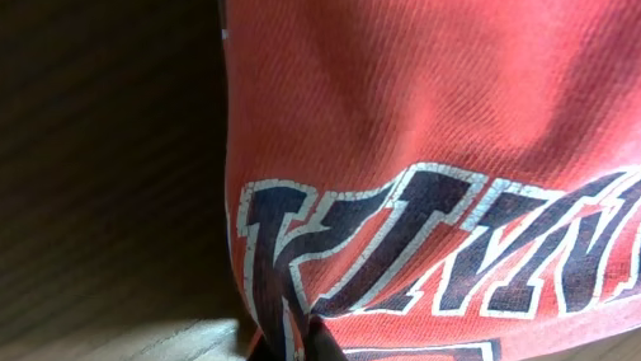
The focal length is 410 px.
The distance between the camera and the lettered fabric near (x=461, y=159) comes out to 9.5 cm.
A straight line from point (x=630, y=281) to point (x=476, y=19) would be 10.6 cm long.
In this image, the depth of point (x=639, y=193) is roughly 11.8 cm.
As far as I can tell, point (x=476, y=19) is 8.4 cm from the camera.
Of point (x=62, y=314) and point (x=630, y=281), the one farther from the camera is point (x=630, y=281).
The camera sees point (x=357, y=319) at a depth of 10.4 cm.
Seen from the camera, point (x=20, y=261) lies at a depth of 7.9 cm.
